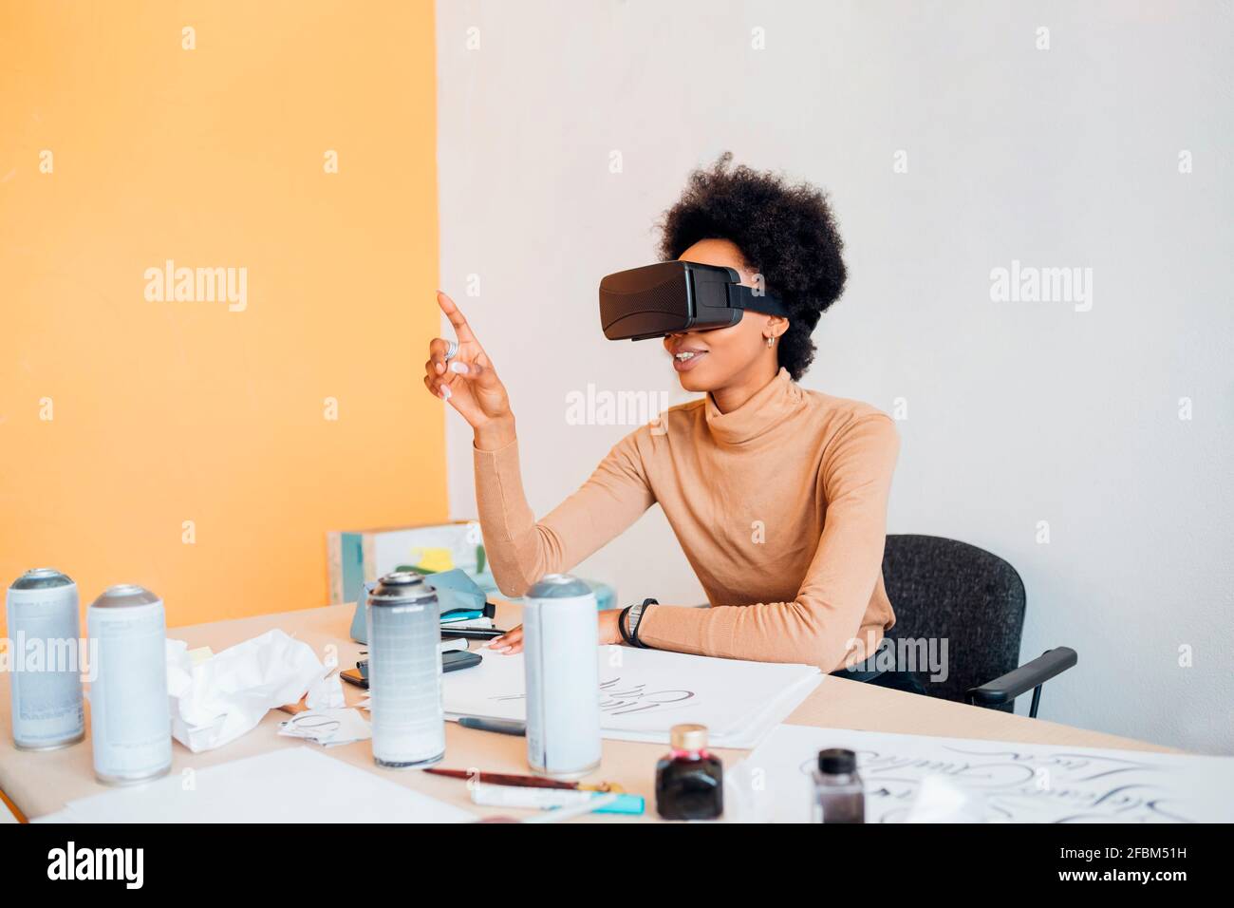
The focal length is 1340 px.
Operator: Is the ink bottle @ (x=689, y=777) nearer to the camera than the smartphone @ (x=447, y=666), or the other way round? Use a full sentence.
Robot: Checking the smartphone @ (x=447, y=666) against the ink bottle @ (x=689, y=777), the one with less depth is the ink bottle.
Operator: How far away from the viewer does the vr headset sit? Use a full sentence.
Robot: The vr headset lies at roughly 1.64 meters from the camera.
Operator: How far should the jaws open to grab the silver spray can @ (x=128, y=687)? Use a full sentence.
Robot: Measured across, the silver spray can @ (x=128, y=687) comes to 0.06 meters.
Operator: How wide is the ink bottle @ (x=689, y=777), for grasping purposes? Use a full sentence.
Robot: The ink bottle @ (x=689, y=777) is roughly 0.05 meters across.
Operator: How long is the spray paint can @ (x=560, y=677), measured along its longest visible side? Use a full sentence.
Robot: The length of the spray paint can @ (x=560, y=677) is about 0.17 meters.
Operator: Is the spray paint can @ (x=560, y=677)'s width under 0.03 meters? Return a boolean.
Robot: False
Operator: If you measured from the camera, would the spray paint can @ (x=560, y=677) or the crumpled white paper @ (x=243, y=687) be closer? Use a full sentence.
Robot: Of the spray paint can @ (x=560, y=677) and the crumpled white paper @ (x=243, y=687), the camera is closer to the spray paint can.
